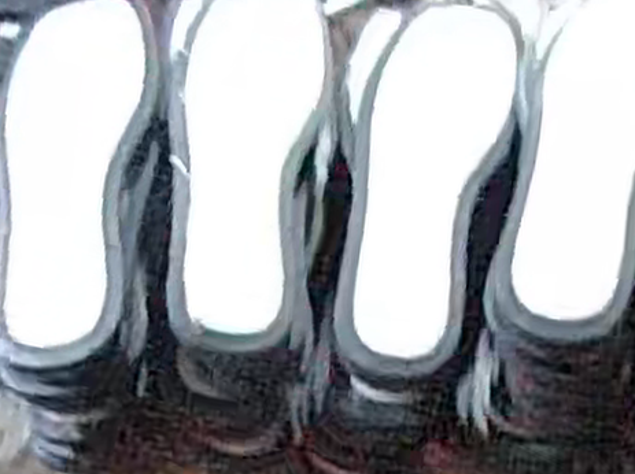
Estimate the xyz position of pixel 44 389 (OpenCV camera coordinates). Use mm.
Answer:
(-135, 76, 532)

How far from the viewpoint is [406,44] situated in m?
0.614

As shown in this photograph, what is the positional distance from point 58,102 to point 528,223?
0.846 ft

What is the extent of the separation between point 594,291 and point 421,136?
154mm

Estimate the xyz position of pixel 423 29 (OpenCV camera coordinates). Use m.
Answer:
(0.061, -0.120, 0.615)

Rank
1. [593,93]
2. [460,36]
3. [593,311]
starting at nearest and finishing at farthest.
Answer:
[593,311]
[593,93]
[460,36]

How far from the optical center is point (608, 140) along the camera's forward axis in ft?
1.731

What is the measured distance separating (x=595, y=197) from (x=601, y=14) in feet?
0.424

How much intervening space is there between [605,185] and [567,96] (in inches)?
2.32

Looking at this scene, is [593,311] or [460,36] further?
[460,36]

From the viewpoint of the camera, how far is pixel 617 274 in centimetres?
49.0

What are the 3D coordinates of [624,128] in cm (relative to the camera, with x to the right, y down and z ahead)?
(15.5, -5.5, 52.9)

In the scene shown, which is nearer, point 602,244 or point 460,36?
point 602,244

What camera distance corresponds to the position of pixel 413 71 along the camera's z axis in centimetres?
60.9

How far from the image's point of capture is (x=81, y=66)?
0.591m

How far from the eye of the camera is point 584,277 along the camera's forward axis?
0.496 meters

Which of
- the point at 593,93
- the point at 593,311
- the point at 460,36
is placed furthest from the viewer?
the point at 460,36

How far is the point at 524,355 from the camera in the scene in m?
0.511

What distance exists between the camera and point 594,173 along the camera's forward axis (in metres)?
0.520

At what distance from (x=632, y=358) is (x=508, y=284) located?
0.287ft

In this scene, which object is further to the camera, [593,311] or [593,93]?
[593,93]

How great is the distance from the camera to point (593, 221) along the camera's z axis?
507 millimetres
